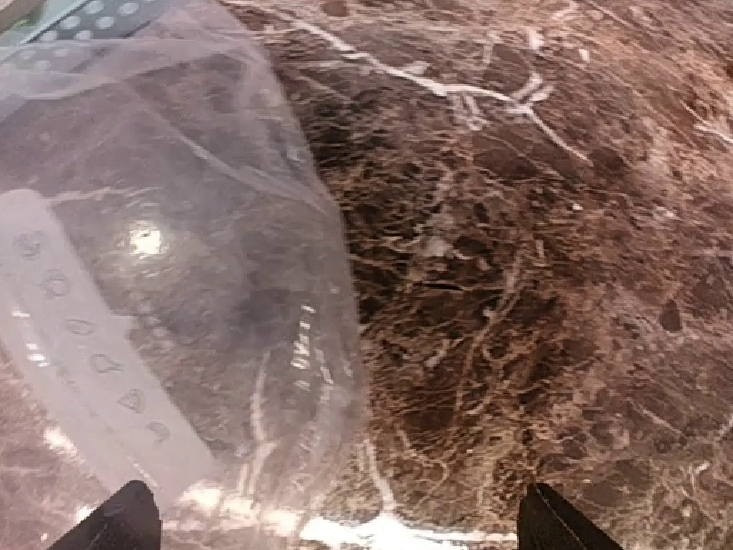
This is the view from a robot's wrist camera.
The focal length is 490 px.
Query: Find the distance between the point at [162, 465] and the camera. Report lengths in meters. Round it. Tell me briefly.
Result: The range from the camera to the point at [162, 465] is 0.21 meters.
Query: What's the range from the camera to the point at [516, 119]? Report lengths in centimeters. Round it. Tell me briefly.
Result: The point at [516, 119] has a depth from the camera of 24 centimeters.
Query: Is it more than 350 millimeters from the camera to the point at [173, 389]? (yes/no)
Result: no
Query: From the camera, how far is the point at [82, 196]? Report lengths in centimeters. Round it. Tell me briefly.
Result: The camera sees the point at [82, 196] at a depth of 22 centimeters.
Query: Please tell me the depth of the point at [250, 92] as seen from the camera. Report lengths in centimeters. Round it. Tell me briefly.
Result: From the lens, the point at [250, 92] is about 23 centimeters away.
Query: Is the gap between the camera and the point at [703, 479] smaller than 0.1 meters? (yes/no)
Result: no
